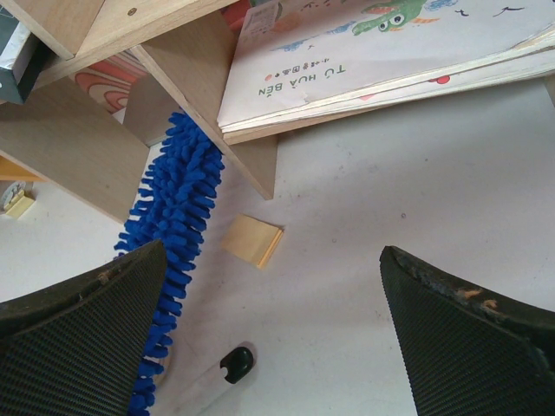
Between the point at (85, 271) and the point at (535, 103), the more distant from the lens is the point at (85, 271).
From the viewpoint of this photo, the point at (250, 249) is 413 mm away.
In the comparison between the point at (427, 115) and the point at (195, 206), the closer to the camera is the point at (195, 206).
